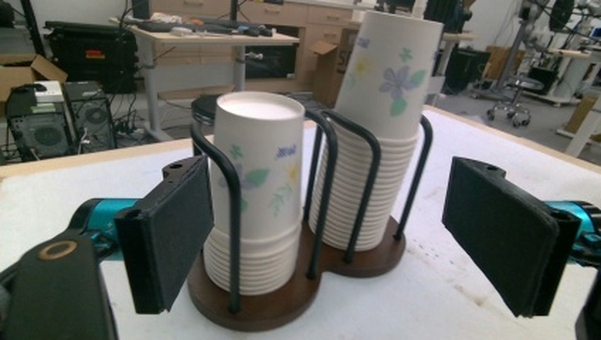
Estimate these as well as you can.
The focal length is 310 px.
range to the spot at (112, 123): 1.49 metres
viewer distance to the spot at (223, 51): 1.93 metres
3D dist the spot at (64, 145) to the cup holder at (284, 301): 1.42 metres
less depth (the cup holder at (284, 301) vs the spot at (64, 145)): The cup holder at (284, 301)
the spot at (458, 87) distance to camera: 3.69 metres
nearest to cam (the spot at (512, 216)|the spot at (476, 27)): The spot at (512, 216)
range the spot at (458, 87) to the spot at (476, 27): 0.96 metres
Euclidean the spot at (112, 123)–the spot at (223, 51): 0.81 metres
